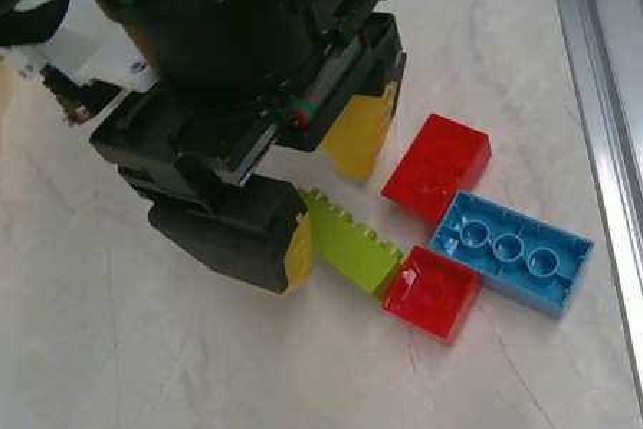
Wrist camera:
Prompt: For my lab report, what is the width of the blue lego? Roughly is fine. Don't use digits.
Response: Three centimetres.

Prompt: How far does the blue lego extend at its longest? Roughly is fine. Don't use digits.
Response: Six centimetres.

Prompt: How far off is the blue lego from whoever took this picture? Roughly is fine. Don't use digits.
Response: Twenty-four centimetres.

